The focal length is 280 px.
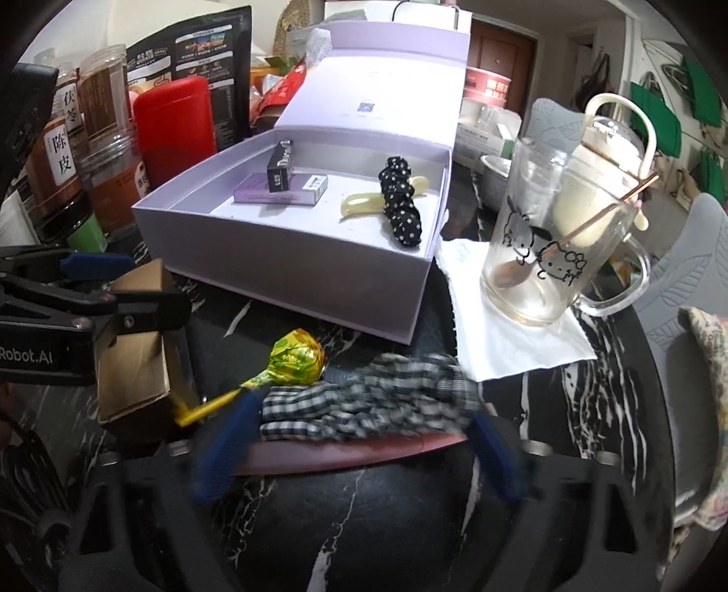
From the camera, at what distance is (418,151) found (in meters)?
0.269

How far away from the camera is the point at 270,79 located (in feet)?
1.336

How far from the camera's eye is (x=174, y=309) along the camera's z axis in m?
0.108

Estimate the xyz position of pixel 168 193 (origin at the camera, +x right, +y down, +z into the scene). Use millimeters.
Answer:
(-163, -101, 186)

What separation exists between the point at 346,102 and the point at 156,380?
1.164 feet

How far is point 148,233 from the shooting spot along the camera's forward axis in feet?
0.553

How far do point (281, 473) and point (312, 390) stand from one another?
0.041m

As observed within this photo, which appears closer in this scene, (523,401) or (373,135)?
(523,401)

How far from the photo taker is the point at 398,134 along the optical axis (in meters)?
0.265

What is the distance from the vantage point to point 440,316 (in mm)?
173

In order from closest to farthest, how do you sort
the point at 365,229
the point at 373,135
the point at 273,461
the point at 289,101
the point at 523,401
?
the point at 273,461 → the point at 523,401 → the point at 365,229 → the point at 373,135 → the point at 289,101

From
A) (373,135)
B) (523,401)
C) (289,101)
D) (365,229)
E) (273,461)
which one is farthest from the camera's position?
(289,101)

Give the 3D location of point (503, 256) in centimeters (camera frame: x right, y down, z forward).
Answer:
(9.0, -3.4, 15.4)

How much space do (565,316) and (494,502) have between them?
6.06 inches

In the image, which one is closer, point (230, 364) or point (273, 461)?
point (273, 461)

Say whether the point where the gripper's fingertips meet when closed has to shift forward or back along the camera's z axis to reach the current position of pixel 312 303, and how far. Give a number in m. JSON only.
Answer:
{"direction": "forward", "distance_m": 0.031}

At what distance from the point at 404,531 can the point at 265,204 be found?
28.1 cm

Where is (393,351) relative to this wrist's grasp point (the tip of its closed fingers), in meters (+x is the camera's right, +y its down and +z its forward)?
(0.019, -0.014, 0.025)

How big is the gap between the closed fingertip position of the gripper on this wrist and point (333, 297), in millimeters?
51

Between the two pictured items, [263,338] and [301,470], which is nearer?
[301,470]

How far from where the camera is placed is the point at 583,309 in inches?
5.95

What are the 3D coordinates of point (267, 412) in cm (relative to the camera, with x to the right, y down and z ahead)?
(-3.8, 4.3, 10.8)

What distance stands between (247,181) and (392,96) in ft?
0.683

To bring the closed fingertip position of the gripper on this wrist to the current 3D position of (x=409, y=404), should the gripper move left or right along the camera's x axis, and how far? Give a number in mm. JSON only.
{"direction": "right", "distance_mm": 19}

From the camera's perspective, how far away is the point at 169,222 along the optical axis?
151 millimetres

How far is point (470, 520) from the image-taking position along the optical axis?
93 millimetres

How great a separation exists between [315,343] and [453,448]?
0.085 metres
